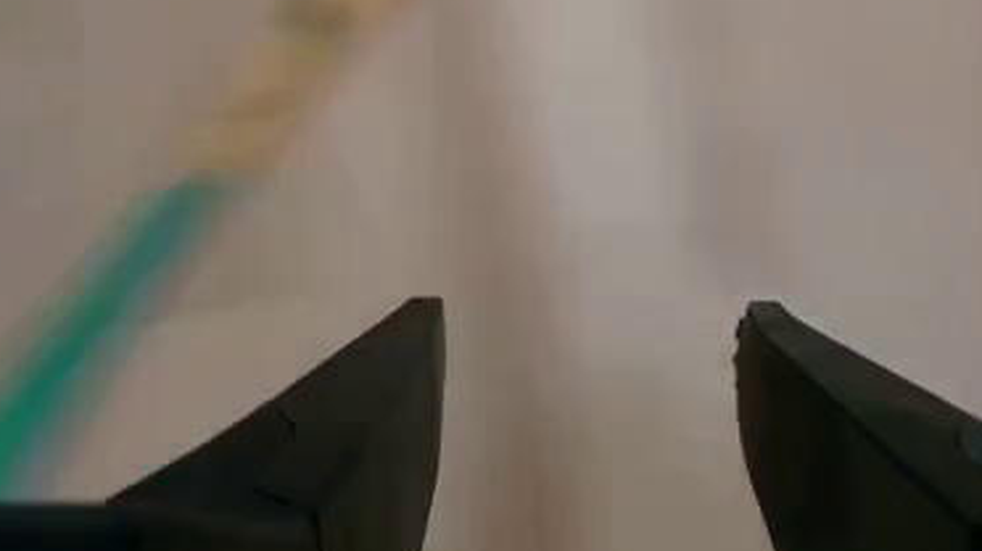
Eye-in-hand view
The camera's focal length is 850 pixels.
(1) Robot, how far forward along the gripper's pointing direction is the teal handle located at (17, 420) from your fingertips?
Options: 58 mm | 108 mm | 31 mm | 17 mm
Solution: 58 mm
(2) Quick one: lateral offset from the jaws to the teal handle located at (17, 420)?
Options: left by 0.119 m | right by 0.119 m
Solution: left by 0.119 m
